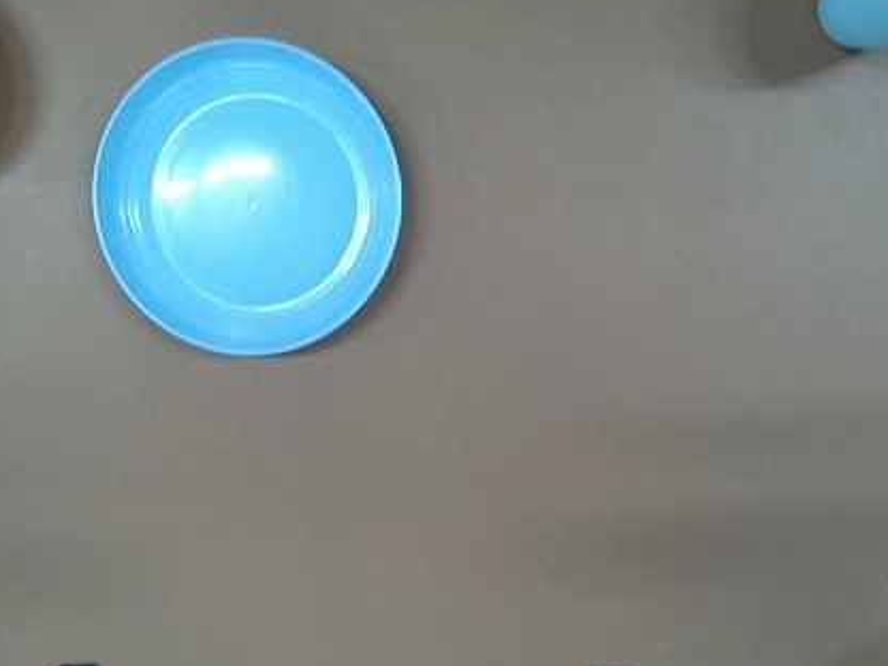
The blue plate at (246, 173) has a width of 197 millimeters.
